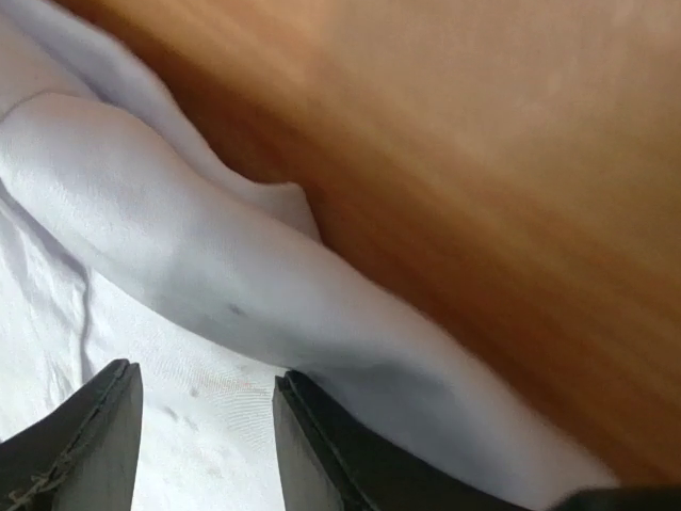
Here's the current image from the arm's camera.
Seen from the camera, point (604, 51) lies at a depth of 84 millimeters.
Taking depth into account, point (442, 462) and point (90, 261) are 80 millimeters apart.
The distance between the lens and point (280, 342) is 118 millimeters.
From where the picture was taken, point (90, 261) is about 137 millimeters away.
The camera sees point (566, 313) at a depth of 102 millimeters.
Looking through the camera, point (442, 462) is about 108 millimeters away.
